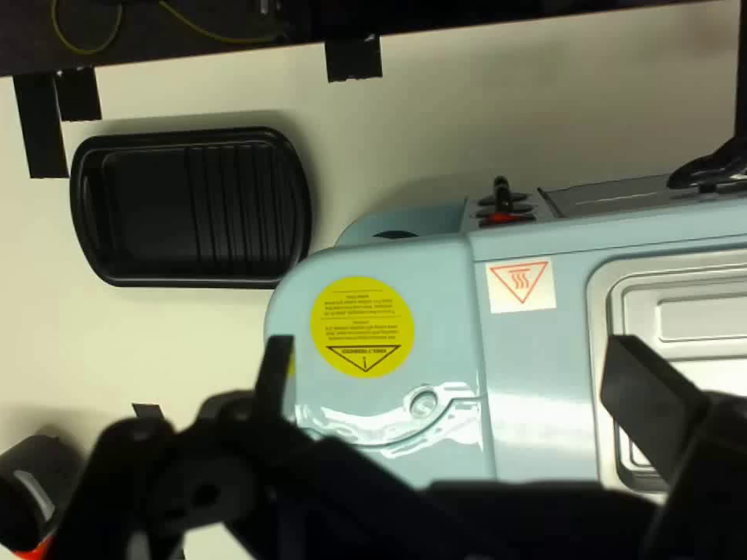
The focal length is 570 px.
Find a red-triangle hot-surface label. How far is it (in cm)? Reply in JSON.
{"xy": [522, 285], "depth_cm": 32.2}
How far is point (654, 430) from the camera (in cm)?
13.5
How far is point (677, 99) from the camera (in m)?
0.450
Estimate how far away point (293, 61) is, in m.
0.520
